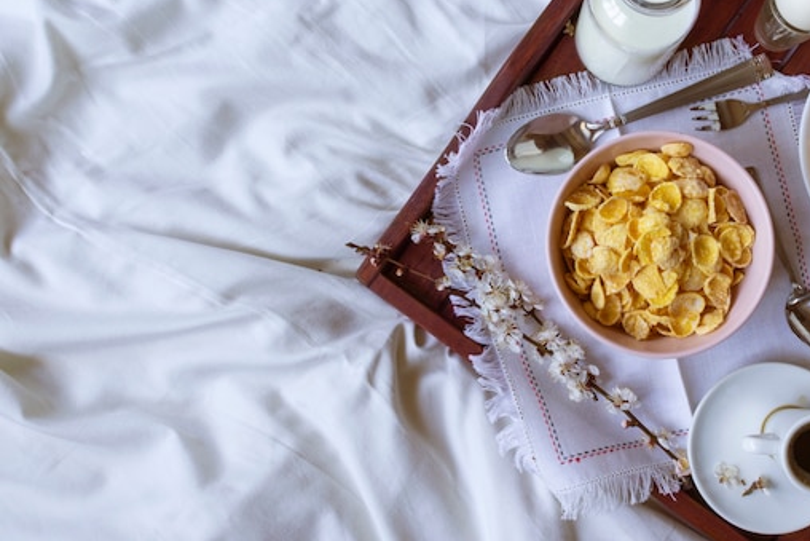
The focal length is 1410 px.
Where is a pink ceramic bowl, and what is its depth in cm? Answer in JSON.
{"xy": [739, 291], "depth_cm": 88.8}
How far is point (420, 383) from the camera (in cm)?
95.9
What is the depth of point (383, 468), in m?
0.930
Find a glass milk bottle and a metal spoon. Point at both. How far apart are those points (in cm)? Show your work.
Glass milk bottle: at (640, 7), depth: about 84.7 cm
Metal spoon: at (579, 134), depth: about 91.8 cm
Offset in the image plane: about 7.8 cm
Depth offset = 91.8 - 84.7 = 7.1 cm
Total distance = sqrt(offset in the image plane^2 + depth offset^2) = sqrt(7.8^2 + 7.1^2) = 10.5 cm
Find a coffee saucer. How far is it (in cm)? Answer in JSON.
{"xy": [743, 466], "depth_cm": 90.1}
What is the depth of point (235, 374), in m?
0.939
